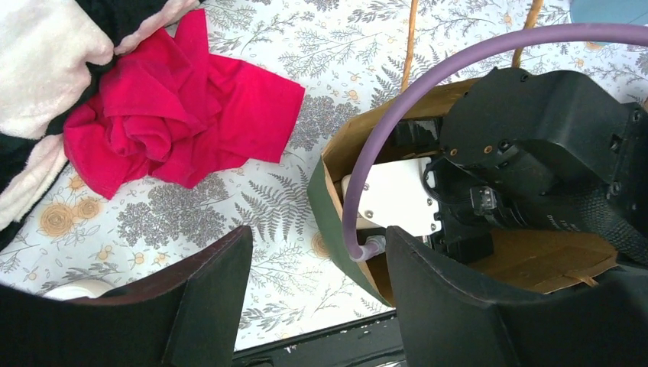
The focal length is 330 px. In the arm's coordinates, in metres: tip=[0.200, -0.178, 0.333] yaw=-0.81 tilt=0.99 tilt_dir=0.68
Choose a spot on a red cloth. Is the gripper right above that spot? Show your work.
Red cloth: at (176, 126)
Spot straight below the gripper: (295, 226)
Gap right in the image ≈ -0.149 m
Gap up in the image ≈ 0.119 m
Image right, in the arm's axes = (cos(yaw), sin(yaw)) = (cos(-0.81), sin(-0.81)) = (0.689, -0.724)
Image up, in the arm's axes = (-sin(yaw), cos(yaw)) = (0.724, 0.689)
Move = gap right × image right + gap up × image up = -0.149 × (0.689, -0.724) + 0.119 × (0.724, 0.689) = (-0.017, 0.190) m
Target = tip + move = (0.200, -0.178) + (-0.017, 0.190) = (0.183, 0.012) m
Distance to move = √((-0.017)² + 0.190²) = 0.191 m
Lined up (within 0.02 m)? 0.191 ≥ 0.02, so no
